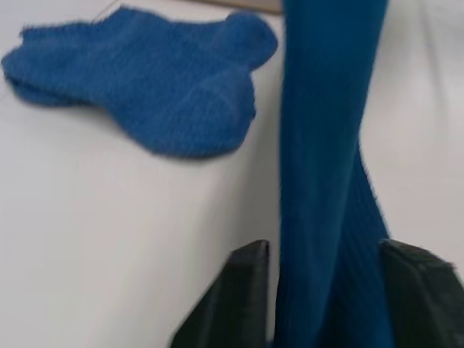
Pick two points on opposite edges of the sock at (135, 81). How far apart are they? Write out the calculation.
Actual size ≈ 14.0 cm
Edges: (9, 77), (252, 85)
Size in pixels = √((252 - 9)² + (85 - 77)²) = 243 px
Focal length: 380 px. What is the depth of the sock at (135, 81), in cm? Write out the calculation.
Depth = focal length · actual size / size in pixels = 380 · 14.0 / 243 = 21.9 cm
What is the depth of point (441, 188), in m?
0.205
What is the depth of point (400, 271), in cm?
8.3
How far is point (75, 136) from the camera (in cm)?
21.4
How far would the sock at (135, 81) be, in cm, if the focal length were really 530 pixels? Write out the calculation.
Depth = focal length · actual size / size in pixels = 530 · 14.0 / 243 = 30.5 cm
